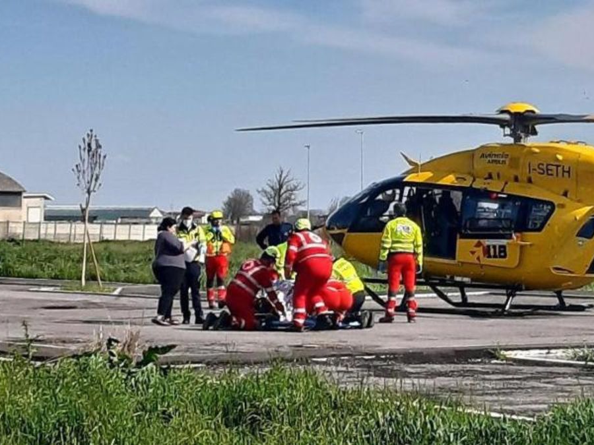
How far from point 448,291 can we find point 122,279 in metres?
11.0

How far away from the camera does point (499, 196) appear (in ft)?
68.0

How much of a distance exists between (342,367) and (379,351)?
1544 mm

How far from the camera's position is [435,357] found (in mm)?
13468

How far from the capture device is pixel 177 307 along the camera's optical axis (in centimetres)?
2311

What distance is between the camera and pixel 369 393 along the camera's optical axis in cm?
919

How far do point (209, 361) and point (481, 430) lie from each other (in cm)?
515

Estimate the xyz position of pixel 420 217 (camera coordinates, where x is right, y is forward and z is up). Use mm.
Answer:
(2134, 21424, 80)

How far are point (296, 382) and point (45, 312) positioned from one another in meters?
12.7

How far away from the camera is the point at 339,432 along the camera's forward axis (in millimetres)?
8222

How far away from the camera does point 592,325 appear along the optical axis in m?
18.7

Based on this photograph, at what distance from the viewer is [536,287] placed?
2105 centimetres

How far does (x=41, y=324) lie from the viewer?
18.5 m

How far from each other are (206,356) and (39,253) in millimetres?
29721

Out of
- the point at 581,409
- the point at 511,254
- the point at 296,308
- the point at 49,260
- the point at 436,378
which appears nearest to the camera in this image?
the point at 581,409

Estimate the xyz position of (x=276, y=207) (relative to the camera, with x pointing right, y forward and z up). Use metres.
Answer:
(-0.39, 24.17, 0.28)

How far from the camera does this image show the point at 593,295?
2709cm

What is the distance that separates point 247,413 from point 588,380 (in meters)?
4.10

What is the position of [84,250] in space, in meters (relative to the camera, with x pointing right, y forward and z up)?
(-5.39, 31.78, -0.70)

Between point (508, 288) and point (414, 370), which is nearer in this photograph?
point (414, 370)

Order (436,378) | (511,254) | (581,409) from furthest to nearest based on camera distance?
(511,254) > (436,378) > (581,409)

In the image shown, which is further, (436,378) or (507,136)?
(507,136)

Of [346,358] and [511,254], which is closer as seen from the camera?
[346,358]
